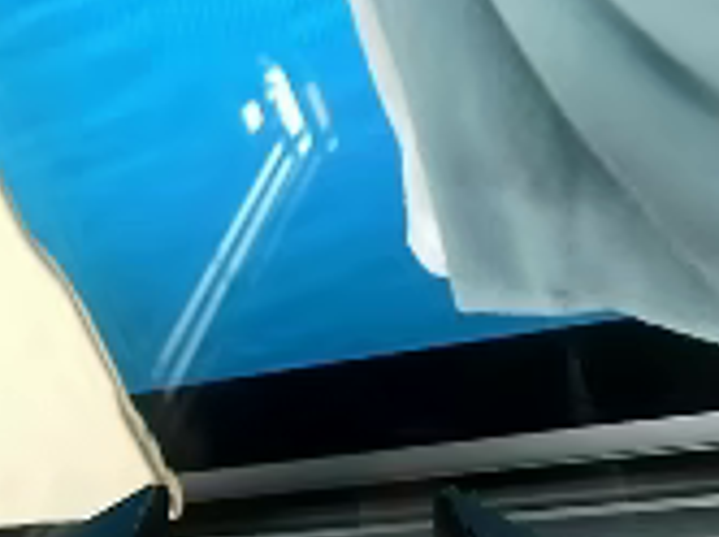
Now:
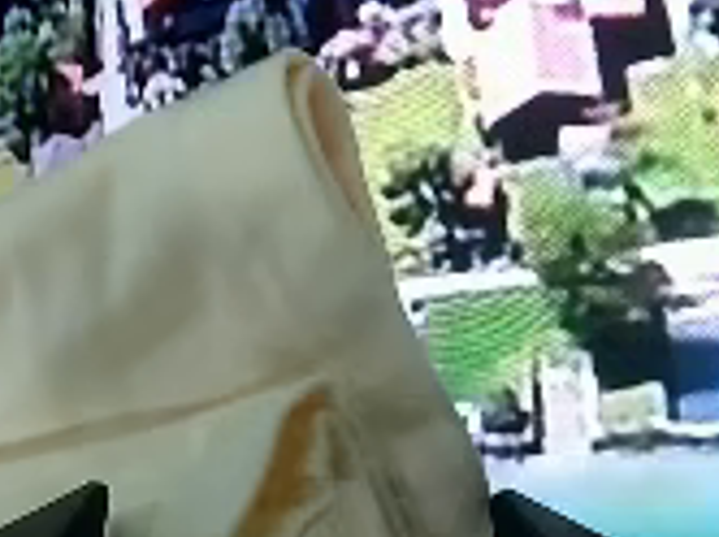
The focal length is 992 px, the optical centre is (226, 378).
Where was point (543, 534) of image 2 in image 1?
on the gripper
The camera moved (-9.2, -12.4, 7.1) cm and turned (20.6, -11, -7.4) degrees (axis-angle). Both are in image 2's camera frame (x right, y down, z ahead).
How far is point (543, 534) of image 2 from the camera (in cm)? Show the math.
In image 1: it moves with the camera, so can't triangulate
Depth by eye ≈ 15.4 cm
